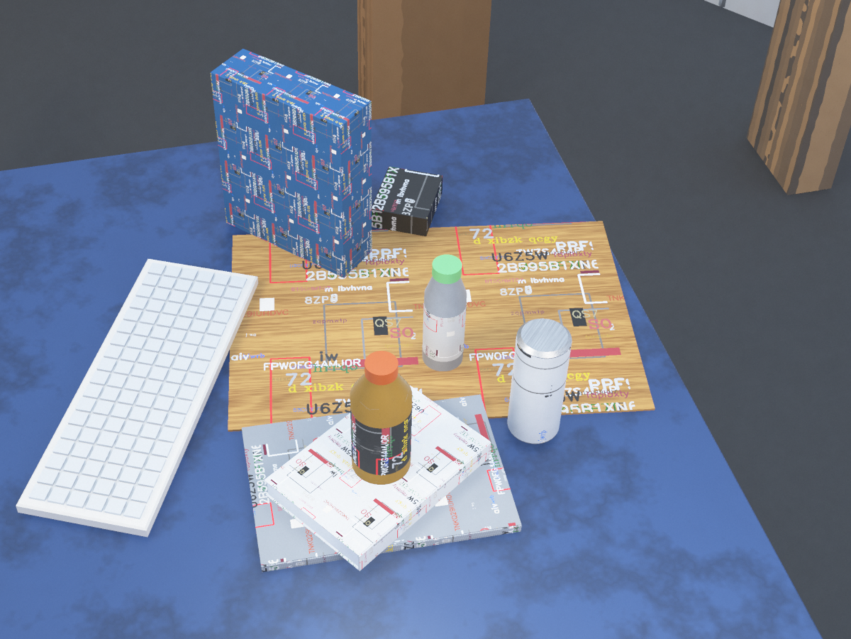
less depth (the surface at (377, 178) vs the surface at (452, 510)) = surface at (452, 510)
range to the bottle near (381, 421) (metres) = 1.18
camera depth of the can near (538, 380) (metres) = 1.26
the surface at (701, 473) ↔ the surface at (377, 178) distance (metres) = 0.57
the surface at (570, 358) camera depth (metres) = 1.42
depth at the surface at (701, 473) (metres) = 1.31
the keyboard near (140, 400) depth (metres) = 1.34
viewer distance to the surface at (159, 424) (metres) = 1.32
